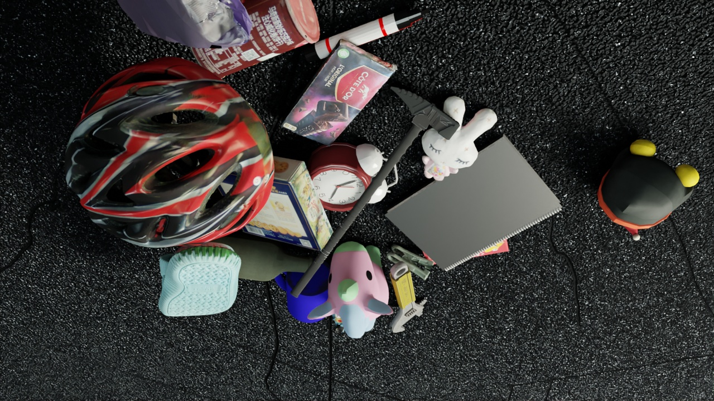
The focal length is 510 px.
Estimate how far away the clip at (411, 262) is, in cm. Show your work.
Edges: (387, 252), (429, 273)
True span parallel to the image plane ≈ 7.7 cm
Span in pixels = √((429 - 387)² + (273 - 252)²) = 47 px
Distance from the camera = focal length × true span / span in pixels = 510 × 7.7 / 47 = 83.6 cm
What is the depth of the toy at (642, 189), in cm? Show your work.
Edges: (695, 168), (633, 239)
True span parallel to the image plane ≈ 12.7 cm
Span in pixels = √((695 - 633)² + (239 - 168)²) = 94 px
Distance from the camera = focal length × true span / span in pixels = 510 × 12.7 / 94 = 68.9 cm
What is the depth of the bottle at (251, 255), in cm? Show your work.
Edges: (200, 245), (312, 262)
True span parallel to the image plane ≈ 18.3 cm
Span in pixels = √((312 - 200)² + (262 - 245)²) = 113 px
Distance from the camera = focal length × true span / span in pixels = 510 × 18.3 / 113 = 82.6 cm
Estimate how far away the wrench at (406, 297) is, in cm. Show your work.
Edges: (401, 261), (401, 331)
True span parallel to the image plane ≈ 12.2 cm
Span in pixels = 331 - 261 = 70 px
Distance from the camera = focal length × true span / span in pixels = 510 × 12.2 / 70 = 88.9 cm
